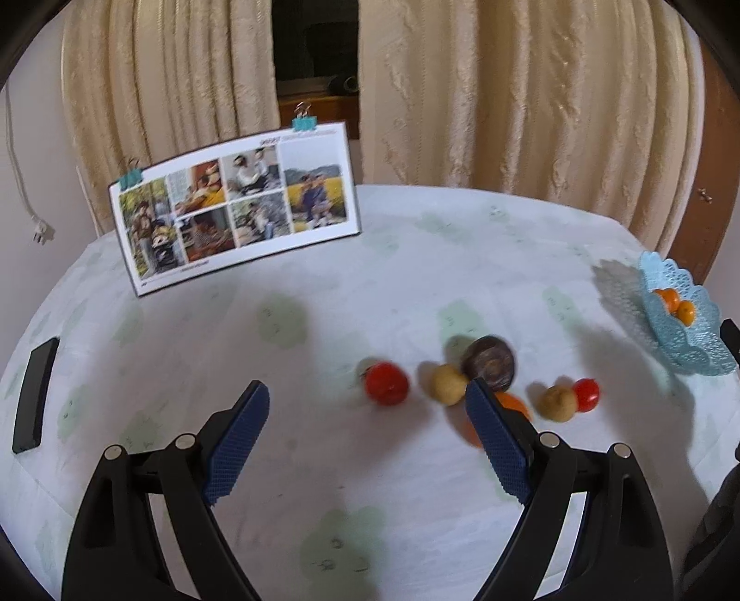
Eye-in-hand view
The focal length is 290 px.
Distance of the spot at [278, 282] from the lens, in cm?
About 28.1 centimetres
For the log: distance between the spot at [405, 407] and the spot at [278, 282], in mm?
About 179 millimetres
